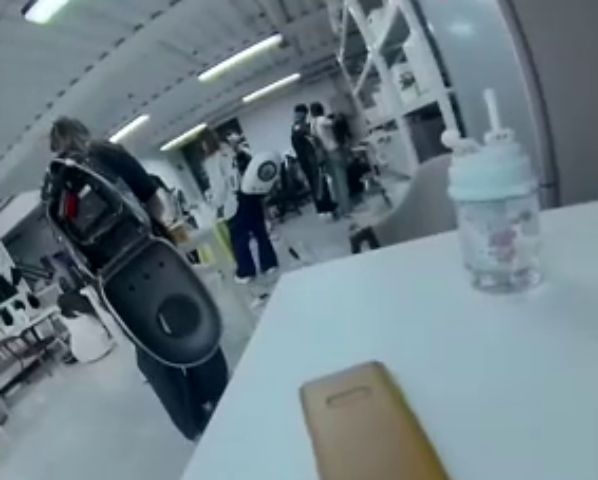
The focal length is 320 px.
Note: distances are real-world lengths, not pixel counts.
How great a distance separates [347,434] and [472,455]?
0.090 metres

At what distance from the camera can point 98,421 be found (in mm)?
1583

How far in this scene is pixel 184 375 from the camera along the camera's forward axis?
1.212 meters

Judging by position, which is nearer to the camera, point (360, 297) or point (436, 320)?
point (436, 320)

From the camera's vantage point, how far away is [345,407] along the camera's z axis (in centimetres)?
23.6

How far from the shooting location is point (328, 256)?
10.576ft

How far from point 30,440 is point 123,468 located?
1.238 m

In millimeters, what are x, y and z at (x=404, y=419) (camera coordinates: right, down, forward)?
(82, 121, 210)

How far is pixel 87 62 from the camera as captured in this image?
312.0cm

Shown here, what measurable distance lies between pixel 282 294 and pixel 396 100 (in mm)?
2064

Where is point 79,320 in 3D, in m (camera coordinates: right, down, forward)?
(-2.170, 0.701, 2.633)

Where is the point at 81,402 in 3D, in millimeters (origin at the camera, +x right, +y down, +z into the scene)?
(-1682, 1213, 1884)

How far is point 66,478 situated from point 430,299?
1.939 metres

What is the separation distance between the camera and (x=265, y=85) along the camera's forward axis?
5543 millimetres

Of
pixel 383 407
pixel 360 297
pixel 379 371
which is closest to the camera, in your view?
pixel 383 407

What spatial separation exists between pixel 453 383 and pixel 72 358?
400.5 centimetres

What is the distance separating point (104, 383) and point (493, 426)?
2.752m

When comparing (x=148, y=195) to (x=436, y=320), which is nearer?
(x=436, y=320)

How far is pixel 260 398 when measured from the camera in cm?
30.4

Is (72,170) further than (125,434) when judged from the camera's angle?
No

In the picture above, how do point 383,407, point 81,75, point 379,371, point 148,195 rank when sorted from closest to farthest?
point 383,407, point 379,371, point 148,195, point 81,75

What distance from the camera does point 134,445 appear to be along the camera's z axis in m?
1.291

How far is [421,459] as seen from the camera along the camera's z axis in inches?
6.84
